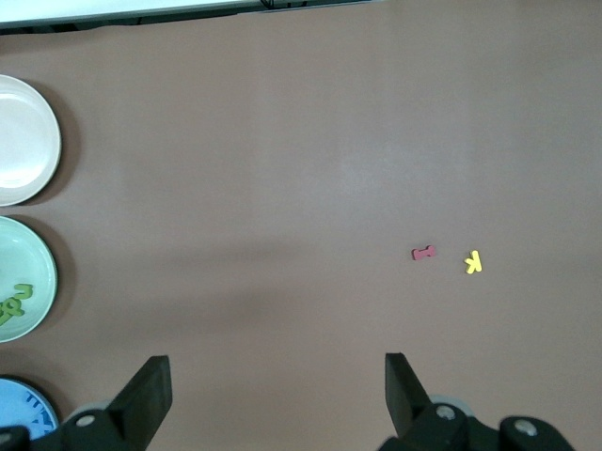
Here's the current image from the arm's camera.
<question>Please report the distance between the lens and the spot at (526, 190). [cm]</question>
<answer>55.7 centimetres</answer>
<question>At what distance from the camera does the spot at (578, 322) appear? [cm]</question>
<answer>56.5 centimetres</answer>
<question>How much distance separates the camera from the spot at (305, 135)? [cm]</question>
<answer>56.1 centimetres</answer>
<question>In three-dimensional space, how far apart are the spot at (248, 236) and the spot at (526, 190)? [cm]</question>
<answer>43.5 centimetres</answer>
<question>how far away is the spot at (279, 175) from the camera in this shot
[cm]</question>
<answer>56.5 centimetres</answer>
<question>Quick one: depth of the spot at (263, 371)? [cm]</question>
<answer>57.9 centimetres</answer>
